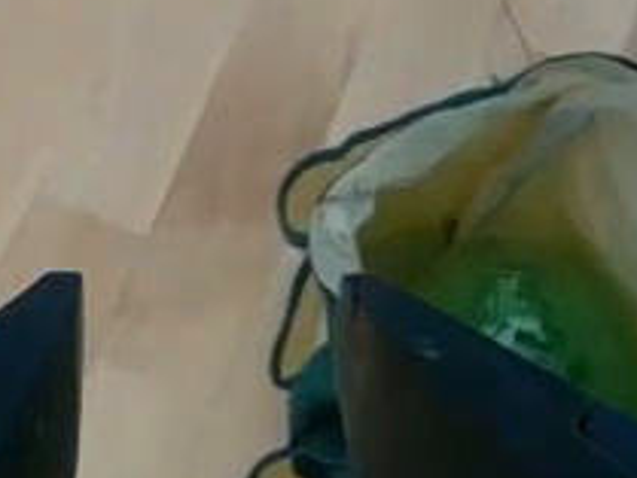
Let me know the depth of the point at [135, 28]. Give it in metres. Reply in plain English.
Seen from the camera, the point at [135, 28] lies at a depth of 0.386 metres.

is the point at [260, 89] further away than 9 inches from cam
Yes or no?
yes

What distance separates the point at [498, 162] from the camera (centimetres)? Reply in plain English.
Along the camera's viewing axis, the point at [498, 162] is 26.8 centimetres out.

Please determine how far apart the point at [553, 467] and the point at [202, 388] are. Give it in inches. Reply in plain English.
The point at [553, 467] and the point at [202, 388] are 11.3 inches apart.

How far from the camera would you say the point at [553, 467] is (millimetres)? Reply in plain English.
The point at [553, 467] sits 70 millimetres from the camera.

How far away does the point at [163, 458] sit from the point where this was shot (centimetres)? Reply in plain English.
The distance from the camera to the point at [163, 458] is 34.1 centimetres.

